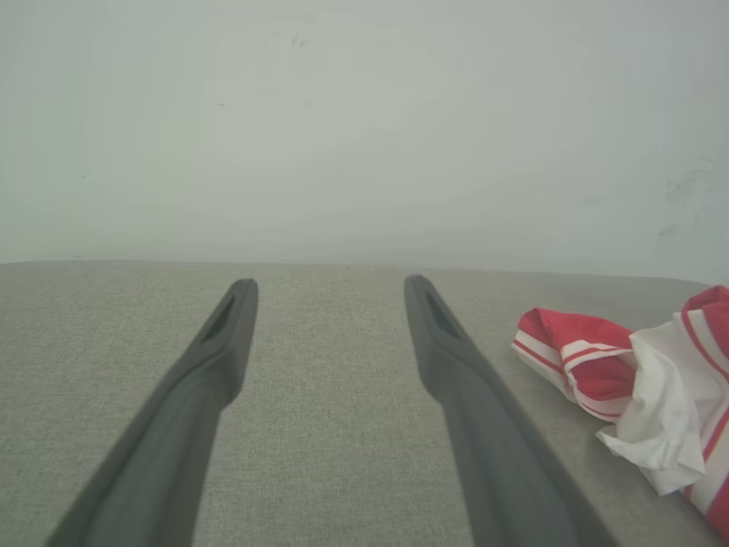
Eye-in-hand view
Question: Give me the range from the camera to the point at (96,39). Use inches. Digits only.
Answer: 17.7

Question: Where along the depth axis is the point at (475,229), counting from the camera (inches)? Digits only.
Answer: 26.8

Question: Quick one: the point at (73,46) or the point at (691,314), which is farther out from the camera?
Answer: point at (73,46)

Question: Distance of the point at (281,415) from camera < 13 inches? True or false?
Answer: true

Question: Can you tell me which is farther away, the point at (726,491) or the point at (353,121)?
Answer: point at (353,121)

Question: Now find how far the point at (96,39) is from the point at (281,415). Use inches. Digits only.
Answer: 21.2

